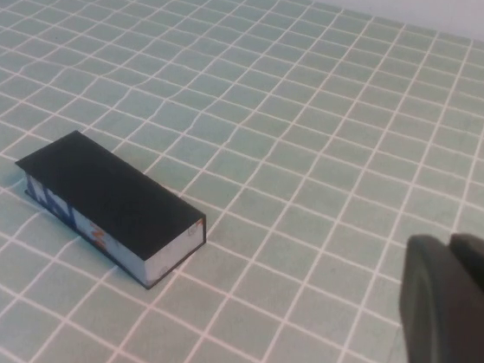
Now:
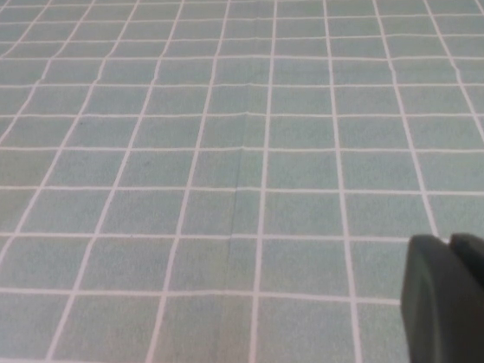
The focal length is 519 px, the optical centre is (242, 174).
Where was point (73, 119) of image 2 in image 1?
[284, 204]
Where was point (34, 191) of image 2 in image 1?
[247, 262]
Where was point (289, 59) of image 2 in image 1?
[477, 207]
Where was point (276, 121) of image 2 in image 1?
hidden
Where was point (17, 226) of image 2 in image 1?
[231, 289]
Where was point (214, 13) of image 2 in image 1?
[420, 131]
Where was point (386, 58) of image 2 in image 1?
out of view
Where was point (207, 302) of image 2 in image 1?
out of view
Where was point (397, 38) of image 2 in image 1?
out of view
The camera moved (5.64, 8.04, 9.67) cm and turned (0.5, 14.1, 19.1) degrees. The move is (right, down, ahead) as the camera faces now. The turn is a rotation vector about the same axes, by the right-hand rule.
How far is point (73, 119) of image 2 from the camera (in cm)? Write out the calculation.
Same point in image 1: (284, 204)
Lens distortion: small
Corrected for the turn = (284, 204) rotated by (-0.5, -14.1, -19.1) degrees = (166, 215)
Disparity in y = 215 - 119 = 96 px
Pixels from centre = 215 - 174 = 41 px
Depth = (focal length × move down - pixels from centre × move ahead) / disparity = (519 × 8.04 - 41 × 9.67) / 96 = (4172.76 - 396.47) / 96 = 3776.29 / 96 = 39.3 cm
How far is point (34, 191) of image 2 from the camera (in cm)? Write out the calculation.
Same point in image 1: (247, 262)
Lens distortion: small
Corrected for the turn = (247, 262) rotated by (-0.5, -14.1, -19.1) degrees = (150, 283)
Disparity in x = 150 - 34 = 116 px
Pixels from centre = 150 - 242 = -92 px
Depth = (focal length × move right - pixels from centre × move ahead) / disparity = (519 × 5.64 - (-92) × 9.67) / 116 = (2927.16 - (-889.64)) / 116 = 3816.8 / 116 = 32.9 cm
